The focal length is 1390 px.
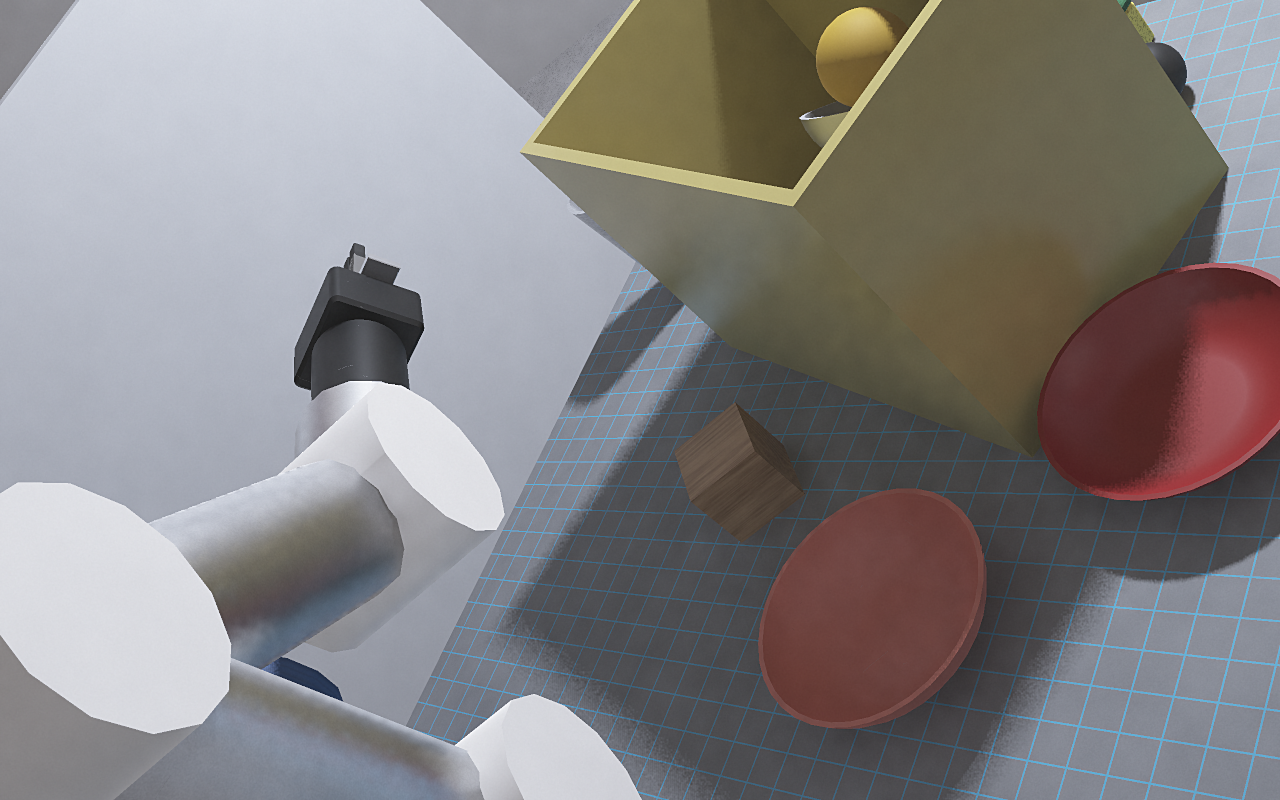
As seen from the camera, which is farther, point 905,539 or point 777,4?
point 777,4

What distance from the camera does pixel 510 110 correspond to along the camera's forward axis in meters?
1.327

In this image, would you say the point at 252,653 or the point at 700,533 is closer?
the point at 252,653

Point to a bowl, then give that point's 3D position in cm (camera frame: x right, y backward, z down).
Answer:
(1167, 384), at (27.1, -71.5, -0.8)

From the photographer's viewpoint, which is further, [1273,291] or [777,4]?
[777,4]

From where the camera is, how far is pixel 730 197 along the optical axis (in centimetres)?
68.6

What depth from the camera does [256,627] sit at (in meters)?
0.513

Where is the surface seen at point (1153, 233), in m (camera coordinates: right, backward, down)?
(0.280, -0.760, -0.091)

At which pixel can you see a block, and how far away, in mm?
(738, 473), 842 mm

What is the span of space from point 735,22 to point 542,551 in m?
0.398

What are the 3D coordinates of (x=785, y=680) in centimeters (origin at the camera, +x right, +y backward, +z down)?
(7.8, -74.5, 15.0)

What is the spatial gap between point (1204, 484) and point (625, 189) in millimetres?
352

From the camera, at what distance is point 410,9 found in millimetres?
1258

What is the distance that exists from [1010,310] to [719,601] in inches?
10.32

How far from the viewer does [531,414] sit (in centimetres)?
133.0

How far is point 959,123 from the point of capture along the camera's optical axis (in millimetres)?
674

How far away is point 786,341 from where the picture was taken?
2.890ft

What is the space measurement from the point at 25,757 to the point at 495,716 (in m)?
0.216

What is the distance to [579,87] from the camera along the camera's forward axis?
0.890 m
